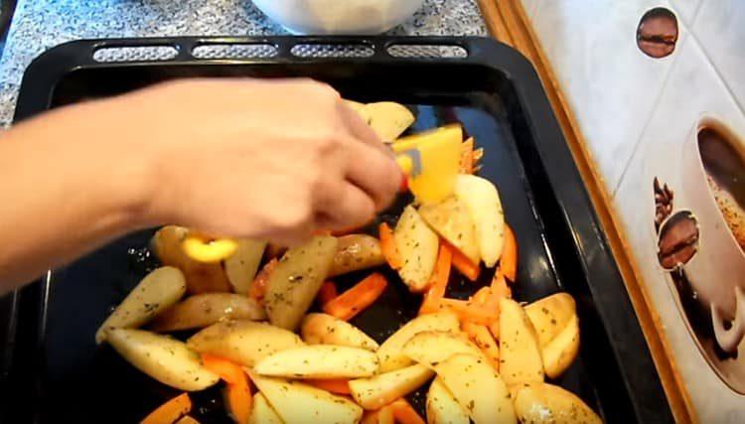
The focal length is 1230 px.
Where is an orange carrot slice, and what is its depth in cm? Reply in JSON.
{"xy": [438, 280], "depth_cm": 91.7}
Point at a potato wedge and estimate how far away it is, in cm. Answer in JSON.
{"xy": [319, 362], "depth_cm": 83.9}
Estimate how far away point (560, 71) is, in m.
1.042
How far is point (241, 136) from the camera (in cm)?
64.1
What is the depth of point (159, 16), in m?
1.110
